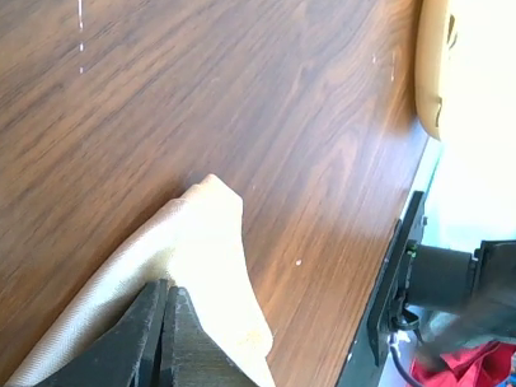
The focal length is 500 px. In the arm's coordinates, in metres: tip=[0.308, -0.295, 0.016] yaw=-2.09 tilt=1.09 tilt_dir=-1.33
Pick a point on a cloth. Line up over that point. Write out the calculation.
Cloth: at (190, 246)
Where the gripper would land: (141, 288)
Offset right in the picture ~ 0.013 m
Offset up in the picture ~ 0.011 m
Picture right, in the arm's axes = (cos(yaw), sin(yaw)) = (cos(-2.09), sin(-2.09)) = (-0.496, -0.868)
Picture up, in the arm's axes = (-sin(yaw), cos(yaw)) = (0.868, -0.496)
Move = offset right * picture right + offset up * picture up = 0.013 * (-0.496, -0.868) + 0.011 * (0.868, -0.496) = (0.003, -0.017) m
Goal = tip + move = (0.308, -0.295) + (0.003, -0.017) = (0.311, -0.312) m
Distance to move = sqrt(0.003**2 + (-0.017)**2) = 0.017 m
Already lined up (within 0.02 m)? 0.017 < 0.02, so yes
